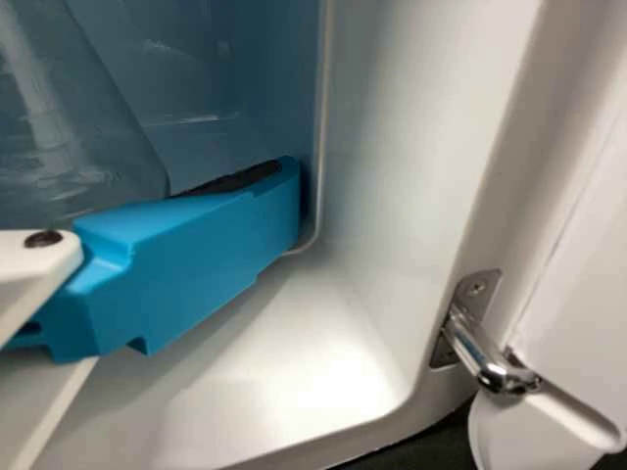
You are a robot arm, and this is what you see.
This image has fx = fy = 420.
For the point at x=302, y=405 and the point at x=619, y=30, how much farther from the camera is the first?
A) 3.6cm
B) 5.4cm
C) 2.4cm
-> B
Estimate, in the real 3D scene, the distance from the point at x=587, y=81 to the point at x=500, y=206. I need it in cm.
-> 2.6cm.
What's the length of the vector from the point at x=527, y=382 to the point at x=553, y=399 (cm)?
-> 0.8cm.
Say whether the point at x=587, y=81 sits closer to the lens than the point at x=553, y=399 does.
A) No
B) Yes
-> B
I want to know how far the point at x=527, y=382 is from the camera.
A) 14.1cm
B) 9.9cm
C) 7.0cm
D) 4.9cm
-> B
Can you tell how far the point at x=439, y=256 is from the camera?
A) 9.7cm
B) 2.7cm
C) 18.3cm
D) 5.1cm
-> A
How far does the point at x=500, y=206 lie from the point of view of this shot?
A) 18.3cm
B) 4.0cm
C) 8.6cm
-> C
